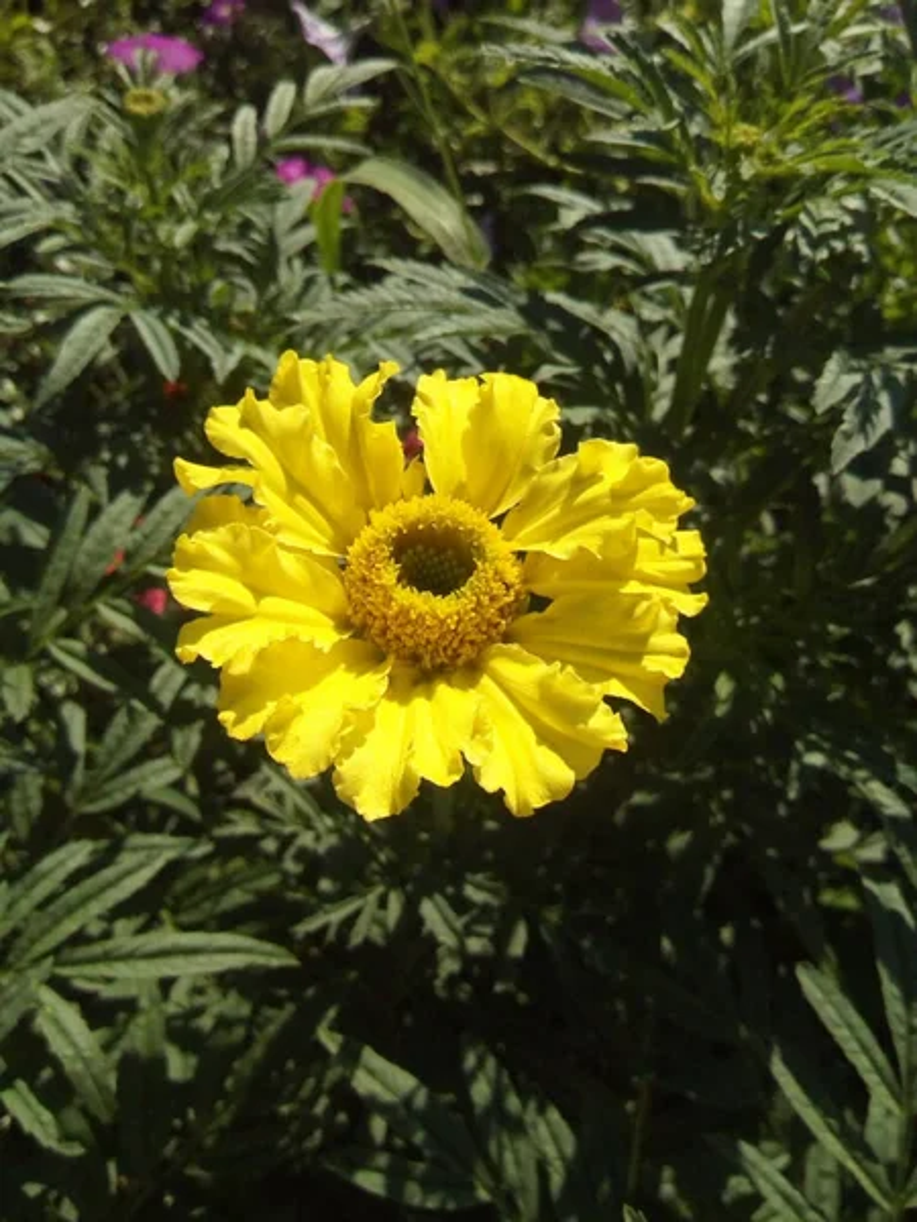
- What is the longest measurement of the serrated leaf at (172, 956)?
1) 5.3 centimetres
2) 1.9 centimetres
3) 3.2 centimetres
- 3)
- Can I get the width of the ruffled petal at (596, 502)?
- 1.3 centimetres
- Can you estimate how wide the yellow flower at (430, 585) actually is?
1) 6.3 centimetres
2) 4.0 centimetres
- 1)
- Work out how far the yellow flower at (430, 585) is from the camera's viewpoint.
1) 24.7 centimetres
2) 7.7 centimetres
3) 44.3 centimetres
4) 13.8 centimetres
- 1)
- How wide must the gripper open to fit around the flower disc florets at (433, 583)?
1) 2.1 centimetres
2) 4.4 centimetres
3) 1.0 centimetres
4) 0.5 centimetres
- 1)
